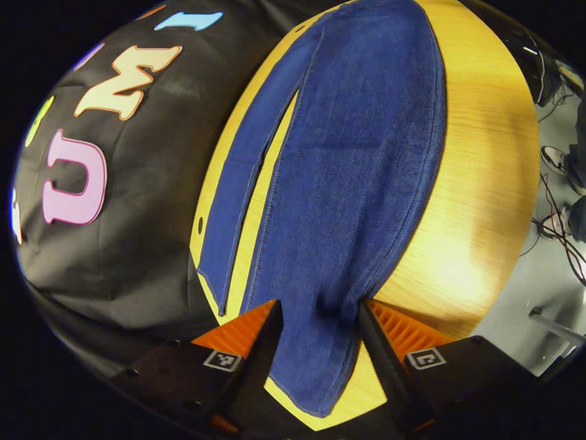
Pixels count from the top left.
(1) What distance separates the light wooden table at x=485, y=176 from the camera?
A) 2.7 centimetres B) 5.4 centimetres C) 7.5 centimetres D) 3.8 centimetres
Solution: C
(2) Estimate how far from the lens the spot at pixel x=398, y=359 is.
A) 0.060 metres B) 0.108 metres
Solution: A
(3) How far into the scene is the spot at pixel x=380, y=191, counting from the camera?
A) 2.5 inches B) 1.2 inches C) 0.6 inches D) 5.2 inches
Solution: D
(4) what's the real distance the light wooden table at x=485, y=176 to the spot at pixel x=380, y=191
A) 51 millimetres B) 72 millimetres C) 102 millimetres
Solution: B
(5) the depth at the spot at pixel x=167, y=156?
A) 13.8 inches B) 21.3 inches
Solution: B
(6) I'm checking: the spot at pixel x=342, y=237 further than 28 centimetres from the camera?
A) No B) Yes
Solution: A
